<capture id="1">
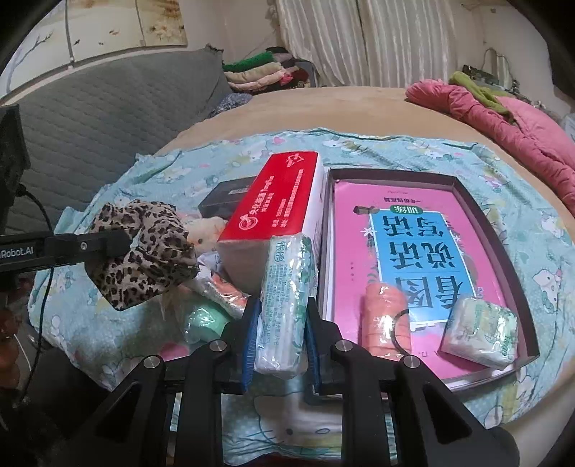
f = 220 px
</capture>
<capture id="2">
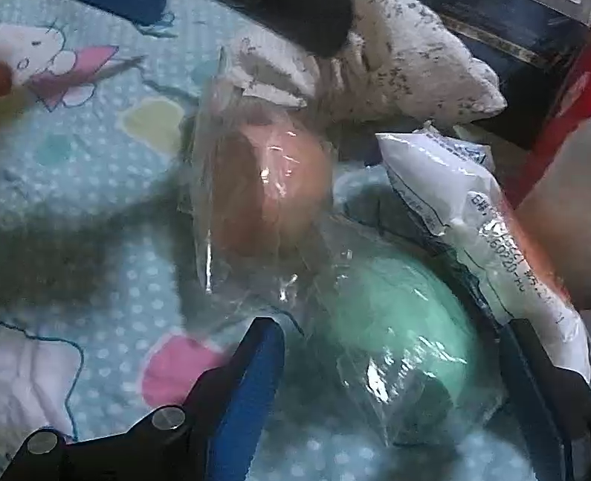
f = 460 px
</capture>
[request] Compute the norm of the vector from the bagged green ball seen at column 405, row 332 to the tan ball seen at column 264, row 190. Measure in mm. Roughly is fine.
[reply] 50 millimetres.
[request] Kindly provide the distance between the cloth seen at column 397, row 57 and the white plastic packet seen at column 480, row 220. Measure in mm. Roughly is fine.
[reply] 61 millimetres.
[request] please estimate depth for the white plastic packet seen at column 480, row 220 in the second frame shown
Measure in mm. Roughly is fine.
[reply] 105 millimetres.
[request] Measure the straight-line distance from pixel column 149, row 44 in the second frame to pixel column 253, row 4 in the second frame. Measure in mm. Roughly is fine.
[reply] 141 millimetres.
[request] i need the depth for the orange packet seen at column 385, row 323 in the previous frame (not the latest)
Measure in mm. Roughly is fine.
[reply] 157 millimetres.
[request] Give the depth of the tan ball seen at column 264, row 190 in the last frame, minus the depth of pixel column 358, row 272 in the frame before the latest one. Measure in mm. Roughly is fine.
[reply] -100 millimetres.
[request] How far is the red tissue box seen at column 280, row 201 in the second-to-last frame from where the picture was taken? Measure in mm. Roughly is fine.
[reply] 194 millimetres.
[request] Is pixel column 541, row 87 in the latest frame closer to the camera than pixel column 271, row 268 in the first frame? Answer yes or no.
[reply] No.
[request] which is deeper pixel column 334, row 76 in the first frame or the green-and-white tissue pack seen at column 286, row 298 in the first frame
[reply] Pixel column 334, row 76 in the first frame.
